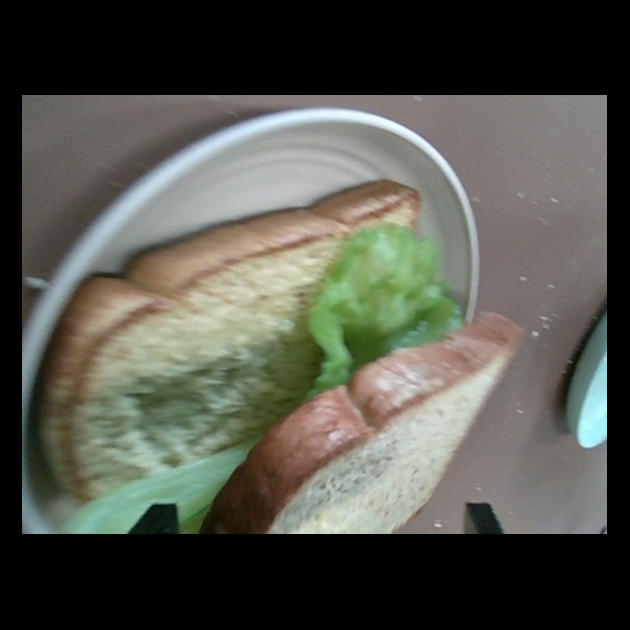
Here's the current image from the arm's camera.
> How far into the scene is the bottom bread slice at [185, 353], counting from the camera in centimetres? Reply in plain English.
From where the picture was taken, the bottom bread slice at [185, 353] is about 16.5 cm away.
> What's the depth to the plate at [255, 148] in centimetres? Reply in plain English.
Measured from the camera, the plate at [255, 148] is 16.7 cm away.
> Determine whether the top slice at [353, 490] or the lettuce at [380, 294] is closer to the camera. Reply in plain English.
In this photo, of the top slice at [353, 490] and the lettuce at [380, 294], the one closer to the camera is the top slice.
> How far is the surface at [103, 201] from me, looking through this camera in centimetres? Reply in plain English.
The distance between the lens and the surface at [103, 201] is 15.7 cm.
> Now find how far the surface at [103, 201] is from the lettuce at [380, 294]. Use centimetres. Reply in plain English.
Measured point to point, the lettuce at [380, 294] and the surface at [103, 201] are 9.6 cm apart.
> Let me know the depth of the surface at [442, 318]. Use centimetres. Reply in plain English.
The depth of the surface at [442, 318] is 22.0 cm.
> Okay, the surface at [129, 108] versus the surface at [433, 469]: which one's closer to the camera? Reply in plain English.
Weighing the surface at [129, 108] against the surface at [433, 469] for camera distance, the nearer is the surface at [129, 108].
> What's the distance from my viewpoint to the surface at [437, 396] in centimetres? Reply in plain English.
The surface at [437, 396] sits 17.0 cm from the camera.
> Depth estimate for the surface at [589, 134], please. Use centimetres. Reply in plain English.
Relative to the camera, the surface at [589, 134] sits at a depth of 30.5 cm.
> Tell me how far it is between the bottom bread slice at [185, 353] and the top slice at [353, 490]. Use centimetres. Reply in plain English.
Taking depth into account, the bottom bread slice at [185, 353] and the top slice at [353, 490] are 6.4 cm apart.
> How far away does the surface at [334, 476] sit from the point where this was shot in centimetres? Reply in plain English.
The surface at [334, 476] appears at a camera distance of 14.6 cm.
